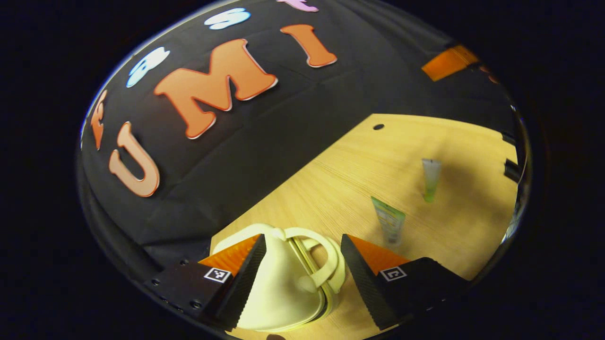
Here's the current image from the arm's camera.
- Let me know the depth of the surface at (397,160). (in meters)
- Depth: 0.36 meters.
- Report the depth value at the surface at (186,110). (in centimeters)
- Maybe 39 centimeters.
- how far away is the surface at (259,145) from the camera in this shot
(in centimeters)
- The depth is 58 centimeters.
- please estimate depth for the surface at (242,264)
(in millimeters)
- 84 millimeters or so.
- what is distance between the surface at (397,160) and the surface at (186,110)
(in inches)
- Around 28 inches.
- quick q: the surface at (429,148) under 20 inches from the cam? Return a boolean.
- True
